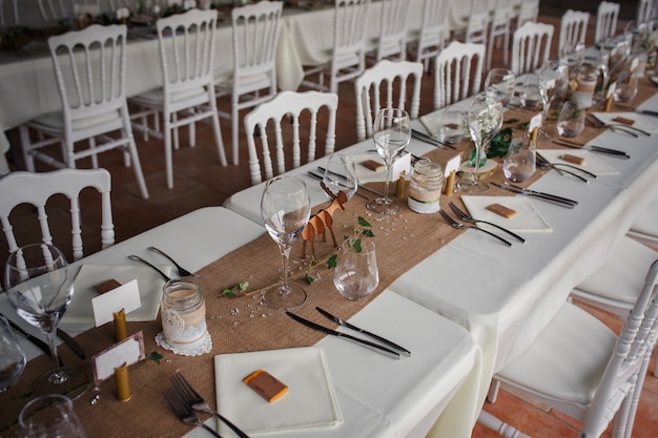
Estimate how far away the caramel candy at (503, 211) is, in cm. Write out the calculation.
Edge pixels: (488, 205), (514, 215)
Real span ≈ 7.3 cm
Apparent span = √((514 - 488)² + (215 - 205)²) = 28 px
Focal length ≈ 600 px
Depth = focal length × real span / apparent span = 600 × 7.3 / 28 = 156.4 cm
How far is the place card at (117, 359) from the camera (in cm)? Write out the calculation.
Edge pixels: (93, 372), (144, 343)
Real span ≈ 9.6 cm
Apparent span = √((144 - 93)² + (372 - 343)²) = 59 px
Depth = focal length × real span / apparent span = 600 × 9.6 / 59 = 97.6 cm
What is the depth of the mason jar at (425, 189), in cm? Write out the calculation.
Edge pixels: (428, 159), (421, 213)
Real span ≈ 14.1 cm
Apparent span = √((428 - 421)² + (213 - 159)²) = 54 px
Depth = focal length × real span / apparent span = 600 × 14.1 / 54 = 156.7 cm
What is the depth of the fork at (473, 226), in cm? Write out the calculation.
Edge pixels: (439, 212), (511, 246)
Real span ≈ 19.9 cm
Apparent span = √((511 - 439)² + (246 - 212)²) = 80 px
Depth = focal length × real span / apparent span = 600 × 19.9 / 80 = 149.2 cm
